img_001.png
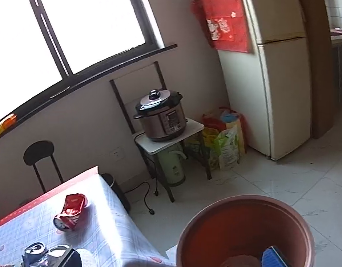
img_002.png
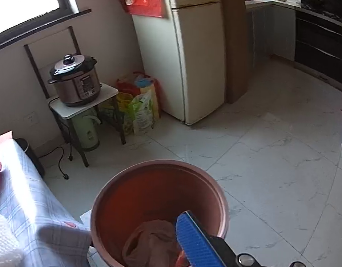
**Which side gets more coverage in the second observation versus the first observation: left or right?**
right

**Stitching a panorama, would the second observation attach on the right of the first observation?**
yes

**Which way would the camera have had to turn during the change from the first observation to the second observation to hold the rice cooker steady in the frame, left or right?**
left

